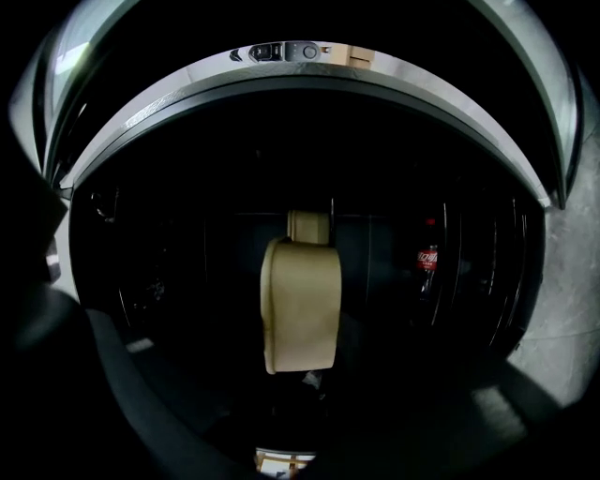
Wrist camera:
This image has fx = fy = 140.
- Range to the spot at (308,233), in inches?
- ~10.2 inches
